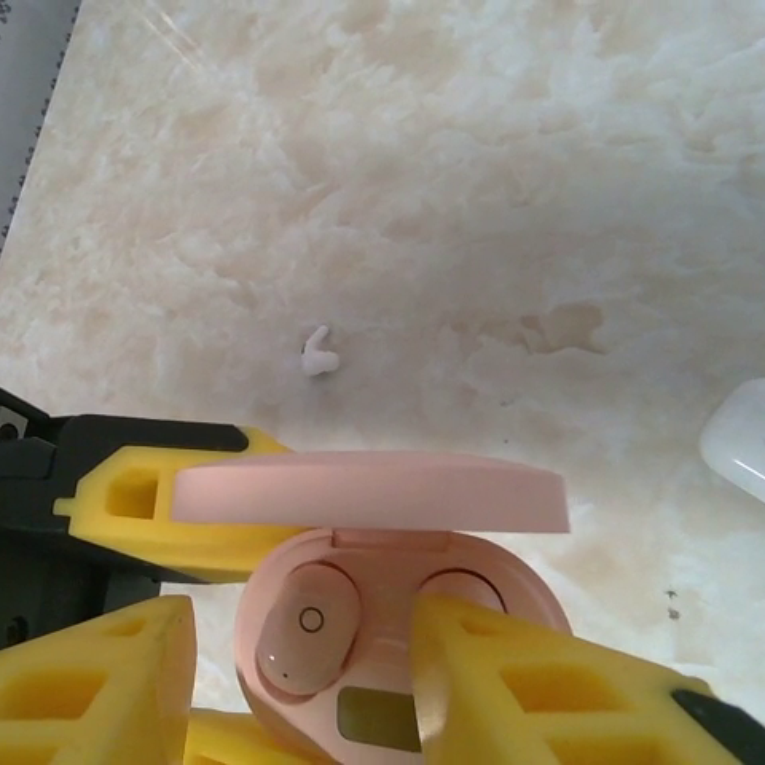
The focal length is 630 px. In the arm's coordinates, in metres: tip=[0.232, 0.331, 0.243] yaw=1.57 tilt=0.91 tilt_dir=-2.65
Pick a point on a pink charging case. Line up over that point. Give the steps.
Pink charging case: at (372, 486)
Where the gripper would land: (346, 622)
Error right in the picture: about 0.019 m
Error up in the picture: about 0.017 m
Picture right, in the arm's axes = (cos(yaw), sin(yaw)) = (cos(1.57), sin(1.57)) = (0.001, 1.000)
Picture up, in the arm's axes = (-sin(yaw), cos(yaw)) = (-1.000, 0.001)
Move = error right * picture right + error up * picture up = 0.019 * (0.001, 1.000) + 0.017 * (-1.000, 0.001) = (-0.017, 0.019) m
Target = tip + move = (0.232, 0.331) + (-0.017, 0.019) = (0.215, 0.350) m
Distance to move = sqrt((-0.017)^2 + 0.019^2) = 0.025 m
Lined up to begin with (within 0.02 m)? 0.025 >= 0.02, so no
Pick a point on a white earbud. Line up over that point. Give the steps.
White earbud: at (317, 353)
Where the gripper would land: (346, 622)
Error right in the picture: about -0.120 m
Error up in the picture: about 0.142 m
Picture right, in the arm's axes = (cos(yaw), sin(yaw)) = (cos(1.57), sin(1.57)) = (0.001, 1.000)
Picture up, in the arm's axes = (-sin(yaw), cos(yaw)) = (-1.000, 0.001)
Move = error right * picture right + error up * picture up = -0.120 * (0.001, 1.000) + 0.142 * (-1.000, 0.001) = (-0.142, -0.120) m
Target = tip + move = (0.232, 0.331) + (-0.142, -0.120) = (0.090, 0.211) m
Distance to move = sqrt((-0.142)^2 + (-0.120)^2) = 0.186 m
Lined up to begin with (within 0.02 m)? 0.186 >= 0.02, so no
